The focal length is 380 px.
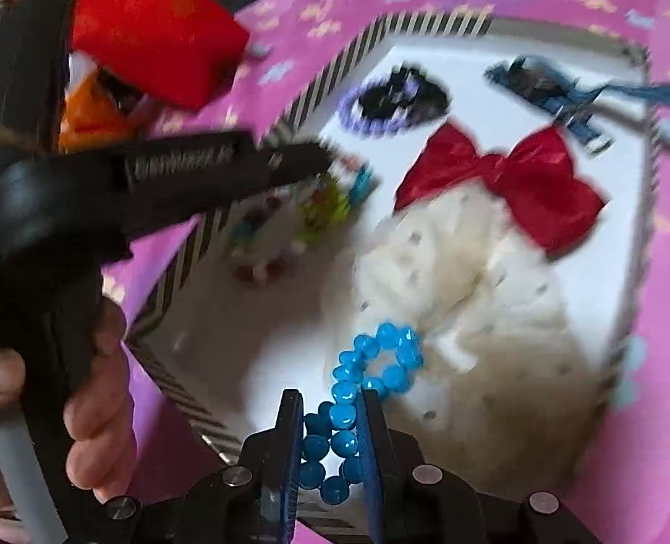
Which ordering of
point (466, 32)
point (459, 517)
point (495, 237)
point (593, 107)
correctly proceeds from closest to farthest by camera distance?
1. point (459, 517)
2. point (495, 237)
3. point (593, 107)
4. point (466, 32)

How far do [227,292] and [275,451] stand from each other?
15.3 centimetres

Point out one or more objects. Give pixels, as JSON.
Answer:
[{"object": "blue bead bracelet", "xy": [383, 355]}]

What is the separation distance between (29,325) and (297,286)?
0.138 m

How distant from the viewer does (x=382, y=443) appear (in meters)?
0.087

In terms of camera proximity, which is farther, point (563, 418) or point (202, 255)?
point (202, 255)

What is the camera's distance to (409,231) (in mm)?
154

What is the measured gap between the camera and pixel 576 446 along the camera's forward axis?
0.116m

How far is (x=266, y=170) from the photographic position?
13.4 cm

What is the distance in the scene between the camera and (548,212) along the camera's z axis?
5.81 inches

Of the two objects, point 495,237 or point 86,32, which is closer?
point 495,237

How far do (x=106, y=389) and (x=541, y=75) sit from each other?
0.922 feet

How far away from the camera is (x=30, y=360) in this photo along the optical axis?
87 millimetres

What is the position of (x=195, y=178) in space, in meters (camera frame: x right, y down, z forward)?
(-0.040, -0.028, 0.102)

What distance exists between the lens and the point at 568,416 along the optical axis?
11.8 centimetres

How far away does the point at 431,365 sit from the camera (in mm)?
133

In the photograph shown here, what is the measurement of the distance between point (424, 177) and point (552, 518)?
0.165m

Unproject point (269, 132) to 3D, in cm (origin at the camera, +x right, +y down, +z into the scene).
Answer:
(-4.2, -9.3, 23.7)
